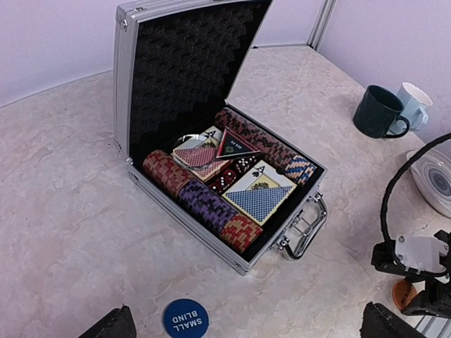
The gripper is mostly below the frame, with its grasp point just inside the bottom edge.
alignment offset from the gripper axis to the case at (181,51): Left by 68 mm, up by 102 mm.
lateral gap from the gripper to the blue button: Left by 62 mm.
the blue button ahead of fingertips along the approach axis: 115 mm.
